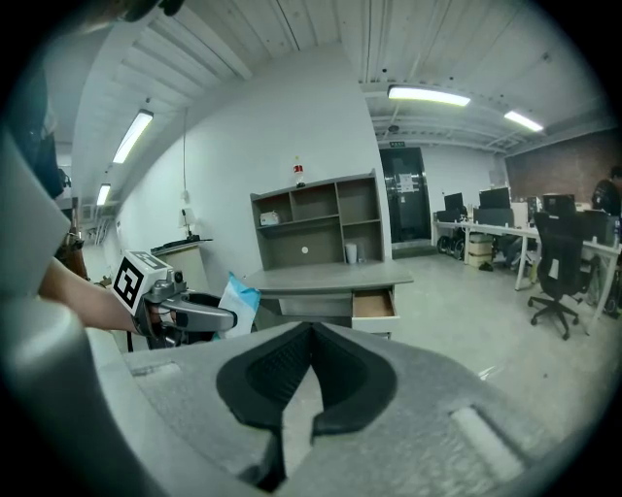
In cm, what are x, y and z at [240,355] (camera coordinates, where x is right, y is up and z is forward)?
(-3.3, -4.9, 5.4)

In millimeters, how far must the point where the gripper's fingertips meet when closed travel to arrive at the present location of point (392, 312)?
660

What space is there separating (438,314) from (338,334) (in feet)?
5.725

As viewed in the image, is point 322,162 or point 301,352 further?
point 322,162

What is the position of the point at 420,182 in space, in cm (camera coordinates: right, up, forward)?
(271.2, 165.6, 306.0)

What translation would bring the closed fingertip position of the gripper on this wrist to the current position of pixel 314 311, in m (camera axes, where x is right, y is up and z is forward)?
(0.016, -0.487, 1.092)

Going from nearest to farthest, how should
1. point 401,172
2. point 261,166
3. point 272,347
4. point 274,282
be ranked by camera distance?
point 272,347, point 274,282, point 261,166, point 401,172

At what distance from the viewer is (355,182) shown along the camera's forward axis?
3.103 feet

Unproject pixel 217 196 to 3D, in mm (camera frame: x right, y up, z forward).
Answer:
(-914, 492, 1210)

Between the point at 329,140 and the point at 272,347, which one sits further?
the point at 329,140

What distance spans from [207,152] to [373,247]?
1810 mm

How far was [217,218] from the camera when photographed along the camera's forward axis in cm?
125.3

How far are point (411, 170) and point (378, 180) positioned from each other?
10.790 ft

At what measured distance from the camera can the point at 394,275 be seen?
2.232ft

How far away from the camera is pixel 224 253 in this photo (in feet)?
4.268

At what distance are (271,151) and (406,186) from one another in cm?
351.5

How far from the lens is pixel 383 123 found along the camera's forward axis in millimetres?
2011

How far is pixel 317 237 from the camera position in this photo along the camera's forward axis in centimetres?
110.3

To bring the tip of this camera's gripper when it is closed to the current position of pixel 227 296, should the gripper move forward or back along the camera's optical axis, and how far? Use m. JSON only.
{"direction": "forward", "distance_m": 0.073}

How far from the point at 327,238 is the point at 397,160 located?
3546 mm

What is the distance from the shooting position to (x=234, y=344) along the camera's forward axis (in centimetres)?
6.4

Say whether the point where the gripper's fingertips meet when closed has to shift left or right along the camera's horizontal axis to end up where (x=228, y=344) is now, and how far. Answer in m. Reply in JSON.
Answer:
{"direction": "left", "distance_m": 0.037}

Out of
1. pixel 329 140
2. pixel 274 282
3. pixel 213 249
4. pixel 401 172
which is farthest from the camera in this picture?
pixel 401 172

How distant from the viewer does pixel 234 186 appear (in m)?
1.151

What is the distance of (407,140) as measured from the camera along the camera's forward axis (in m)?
2.564

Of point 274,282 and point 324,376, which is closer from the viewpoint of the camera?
point 324,376

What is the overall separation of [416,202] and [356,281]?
3.711m
